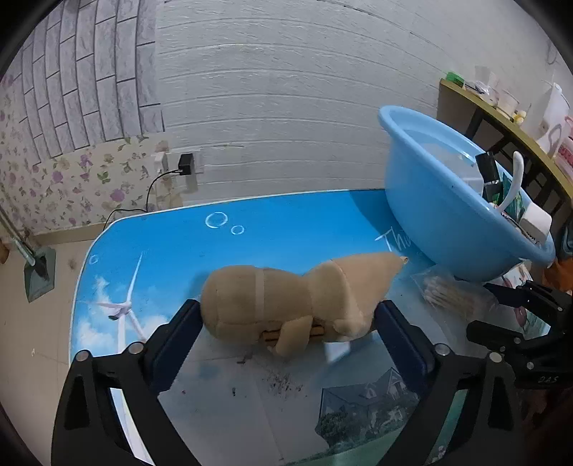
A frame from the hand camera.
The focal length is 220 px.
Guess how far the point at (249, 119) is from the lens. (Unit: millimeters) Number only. 556
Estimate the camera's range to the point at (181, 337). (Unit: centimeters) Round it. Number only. 8
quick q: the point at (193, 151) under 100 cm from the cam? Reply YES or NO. YES
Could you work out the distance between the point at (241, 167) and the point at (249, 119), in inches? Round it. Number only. 7
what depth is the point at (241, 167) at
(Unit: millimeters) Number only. 682
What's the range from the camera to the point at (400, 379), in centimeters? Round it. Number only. 11
